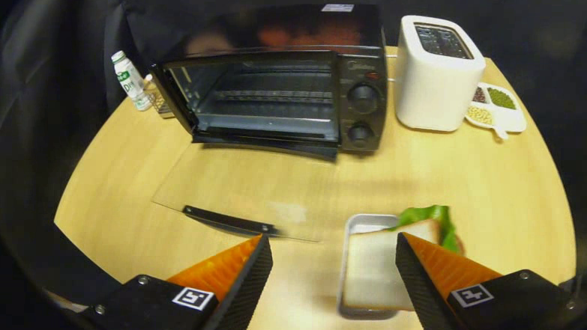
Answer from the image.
the spot at pixel [396, 203] camera depth ... 309 mm
the spot at pixel [229, 86] distance to camera ... 463 mm
depth reading for the spot at pixel [136, 75] ... 479 mm
greater camera distance (the spot at pixel [463, 25], the spot at pixel [289, 178]) ... the spot at pixel [463, 25]
the spot at pixel [516, 16] depth estimate ... 328 mm
